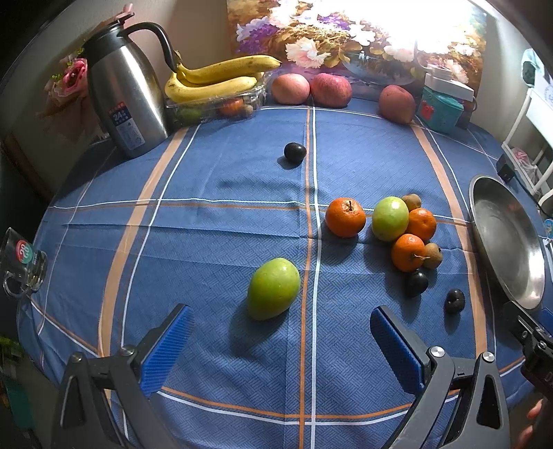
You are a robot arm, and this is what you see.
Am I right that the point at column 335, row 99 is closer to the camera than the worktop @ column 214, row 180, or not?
No.

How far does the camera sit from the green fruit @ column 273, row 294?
15.7 cm.

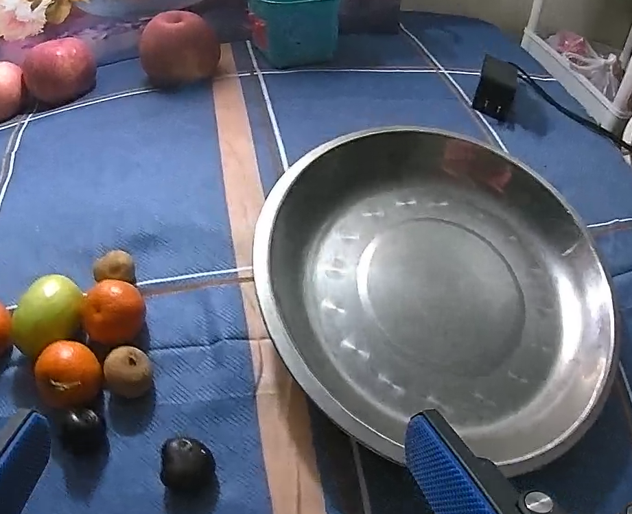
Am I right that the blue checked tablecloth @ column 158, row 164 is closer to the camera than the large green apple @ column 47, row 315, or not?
No.

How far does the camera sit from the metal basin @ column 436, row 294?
25.4 cm.

